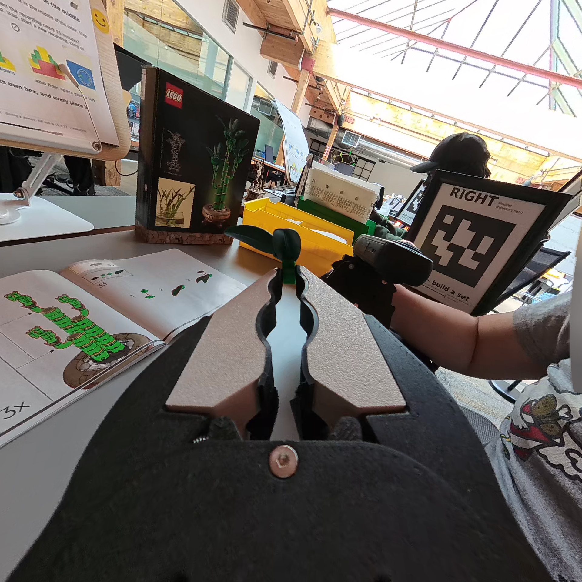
**What distance is the spot at <28, 452> from the camera at?
Options: 6.4cm | 15.8cm | 10.1cm | 4.1cm**
15.8cm

**quick q: the spot at <423, 88> under 1200cm from the cam?
Options: No | Yes**
Yes

**What's farther from the viewpoint: the spot at <293, 429> or the spot at <500, 309>?
Options: the spot at <293, 429> | the spot at <500, 309>**
the spot at <500, 309>

**Not the pixel distance, the real one: how far is the spot at <501, 330> from the spot at <213, 181>?
Options: 55.0cm | 35.6cm**
55.0cm

**Looking at this photo, is the spot at <501, 330> or the spot at <213, 181> farther from where the picture was taken?
Options: the spot at <501, 330> | the spot at <213, 181>**
the spot at <213, 181>

**Give the 3D distance separating the spot at <28, 452> and the spot at <535, 478>.
Options: 67.1cm | 25.5cm | 41.3cm**
41.3cm

**How far away from the viewer does the spot at <535, 478> sit?
Options: 11.4cm | 5.6cm | 23.0cm**
23.0cm

**How far from the spot at <423, 88> is the spot at <500, 309>?
Options: 238.6cm | 452.2cm**
452.2cm

